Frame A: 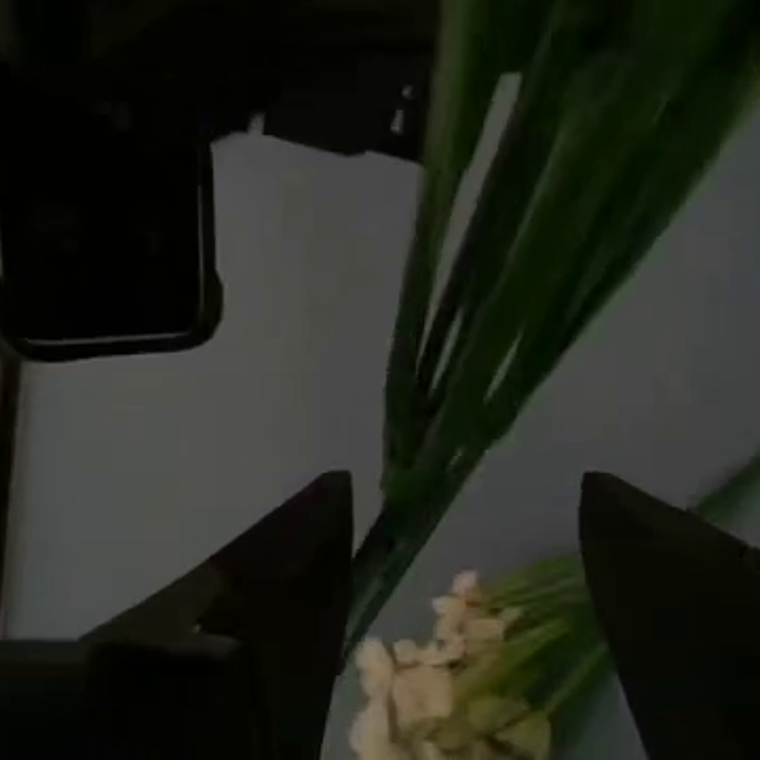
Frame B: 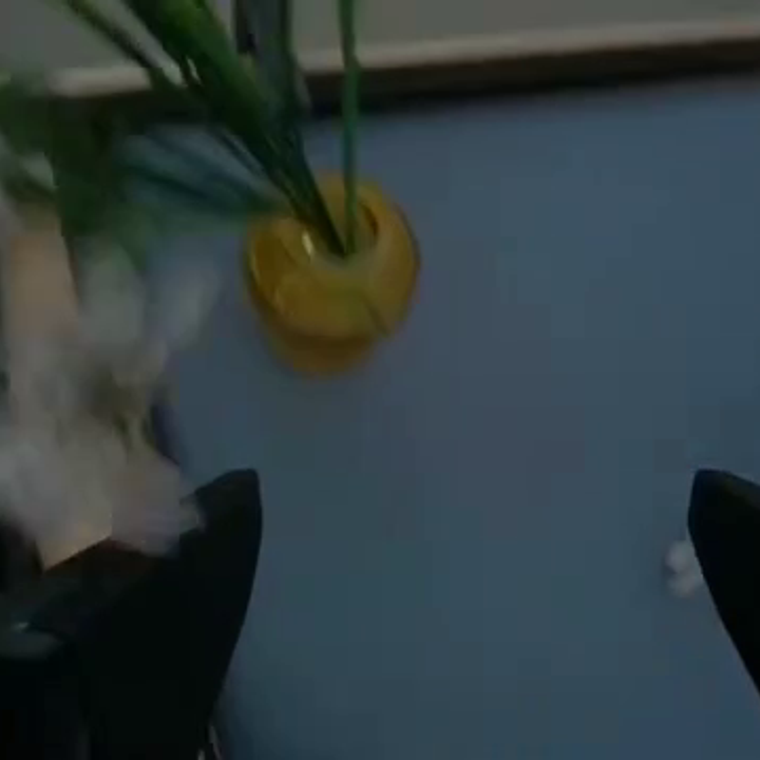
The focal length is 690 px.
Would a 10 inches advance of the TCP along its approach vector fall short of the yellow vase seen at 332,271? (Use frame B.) Nope.
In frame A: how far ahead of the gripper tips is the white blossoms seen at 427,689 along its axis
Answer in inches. 5.4 inches along the approach axis.
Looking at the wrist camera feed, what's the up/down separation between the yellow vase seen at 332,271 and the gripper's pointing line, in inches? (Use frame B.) Target offset 0.3 inches up.
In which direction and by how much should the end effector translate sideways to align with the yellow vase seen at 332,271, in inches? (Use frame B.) Roughly 1.7 inches left.
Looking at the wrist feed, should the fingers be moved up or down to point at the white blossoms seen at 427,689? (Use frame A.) Down, in the image.
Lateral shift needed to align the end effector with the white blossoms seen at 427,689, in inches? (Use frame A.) 0.3 inches left, approximately.
